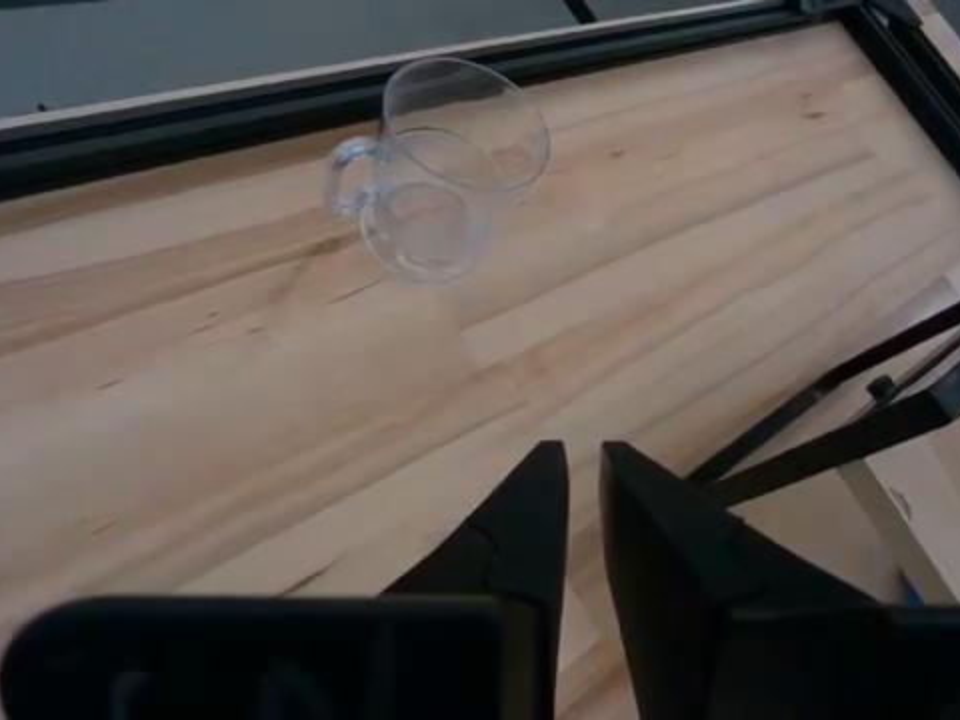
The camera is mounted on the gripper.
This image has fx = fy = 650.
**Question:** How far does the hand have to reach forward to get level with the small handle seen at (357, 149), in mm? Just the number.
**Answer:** 170

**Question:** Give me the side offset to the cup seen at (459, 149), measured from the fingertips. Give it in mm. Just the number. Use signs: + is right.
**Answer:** -47

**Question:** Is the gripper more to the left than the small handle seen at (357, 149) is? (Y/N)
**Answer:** N

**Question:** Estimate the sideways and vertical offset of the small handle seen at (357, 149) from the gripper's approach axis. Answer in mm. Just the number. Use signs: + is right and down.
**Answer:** -78, -49

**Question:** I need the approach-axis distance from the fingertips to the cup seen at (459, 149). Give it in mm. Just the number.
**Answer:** 260

